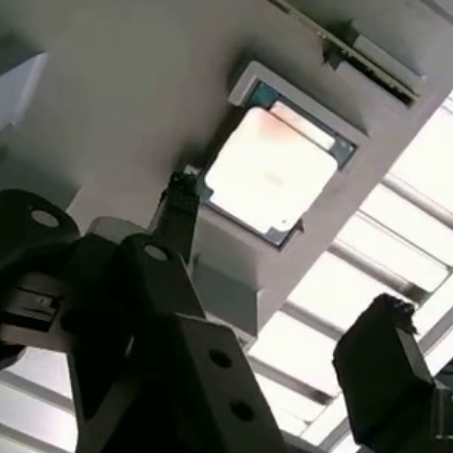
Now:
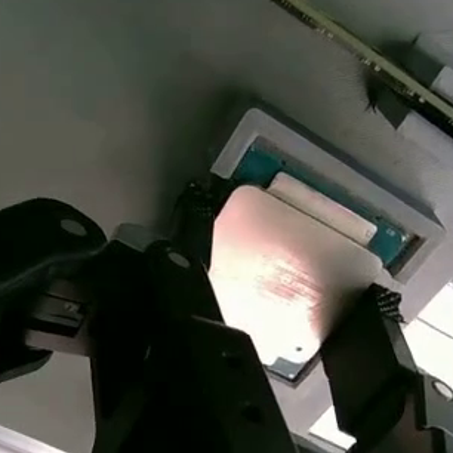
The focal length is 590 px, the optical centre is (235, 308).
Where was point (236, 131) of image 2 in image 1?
[242, 75]
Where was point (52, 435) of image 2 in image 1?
hidden
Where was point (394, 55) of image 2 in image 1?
[336, 31]
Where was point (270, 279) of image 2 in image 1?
[269, 172]
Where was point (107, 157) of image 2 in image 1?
[162, 95]
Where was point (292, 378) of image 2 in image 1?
[278, 244]
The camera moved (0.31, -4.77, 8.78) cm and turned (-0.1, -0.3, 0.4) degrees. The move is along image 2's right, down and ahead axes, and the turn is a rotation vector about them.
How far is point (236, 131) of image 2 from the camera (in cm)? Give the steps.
Match in image 1: (242, 75)
Lens distortion: small
Corrected for the turn = (242, 75) rotated by (0.1, 0.3, -0.4) degrees = (243, 74)
Parallax in y = 74 - 131 = -57 px
Pixels from centre = 74 - 308 = -234 px
Depth = (focal length * move down - pixels from centre * move ahead) / parallax = (590 * (-4.77) - (-234) * 8.78) / (-57) = (-2814.3 - (-2054.52)) / (-57) = -759.78 / (-57) = 13.3 cm
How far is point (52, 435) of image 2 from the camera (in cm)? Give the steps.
Match in image 1: hidden, so can't triangulate
Depth by eye ≈ 20.0 cm
